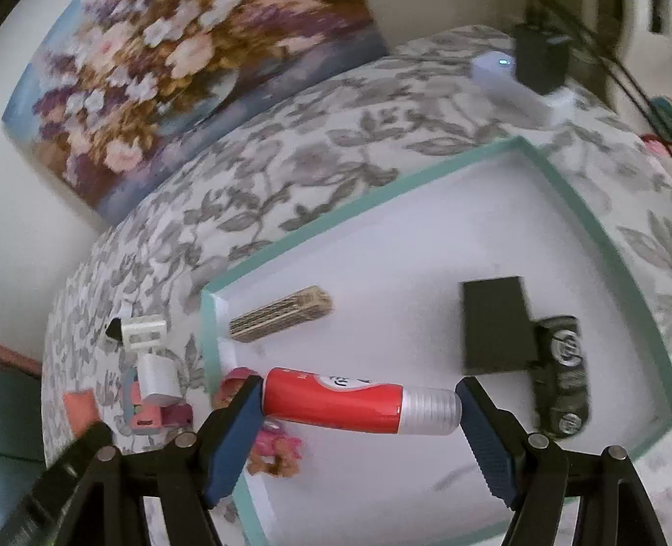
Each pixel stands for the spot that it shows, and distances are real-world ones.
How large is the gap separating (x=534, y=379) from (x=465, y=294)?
0.220 feet

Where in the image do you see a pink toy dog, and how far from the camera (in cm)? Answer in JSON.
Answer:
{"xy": [275, 447], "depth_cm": 16.4}

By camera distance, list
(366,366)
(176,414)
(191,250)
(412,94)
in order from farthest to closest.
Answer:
(191,250)
(412,94)
(176,414)
(366,366)

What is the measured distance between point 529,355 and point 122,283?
50.3 centimetres

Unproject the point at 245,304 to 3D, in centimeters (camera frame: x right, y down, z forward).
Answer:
(-7.8, 2.6, 25.0)

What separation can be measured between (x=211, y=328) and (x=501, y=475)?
0.744ft

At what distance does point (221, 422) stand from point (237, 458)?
1.3 cm

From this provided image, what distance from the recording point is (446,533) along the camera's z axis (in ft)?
0.401

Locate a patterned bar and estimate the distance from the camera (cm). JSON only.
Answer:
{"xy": [280, 320], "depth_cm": 20.8}

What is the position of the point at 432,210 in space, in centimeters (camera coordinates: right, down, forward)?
(7.1, -4.8, 21.4)

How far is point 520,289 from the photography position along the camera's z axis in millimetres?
143

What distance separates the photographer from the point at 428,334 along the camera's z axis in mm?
181

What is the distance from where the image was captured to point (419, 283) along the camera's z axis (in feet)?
0.644

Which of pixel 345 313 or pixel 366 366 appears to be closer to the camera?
pixel 366 366

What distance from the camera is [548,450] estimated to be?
5.7cm

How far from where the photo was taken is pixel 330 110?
32.6cm

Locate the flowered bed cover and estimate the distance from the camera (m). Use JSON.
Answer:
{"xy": [304, 159], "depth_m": 0.301}

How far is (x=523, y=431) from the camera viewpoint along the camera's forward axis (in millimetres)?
67

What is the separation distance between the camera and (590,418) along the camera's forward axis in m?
0.115

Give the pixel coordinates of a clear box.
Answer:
(143,333)

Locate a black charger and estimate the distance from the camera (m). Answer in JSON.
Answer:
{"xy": [495, 325], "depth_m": 0.140}

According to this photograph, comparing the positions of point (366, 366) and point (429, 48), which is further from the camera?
point (429, 48)

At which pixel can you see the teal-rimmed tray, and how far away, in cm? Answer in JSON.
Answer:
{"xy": [612, 257], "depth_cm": 12.8}
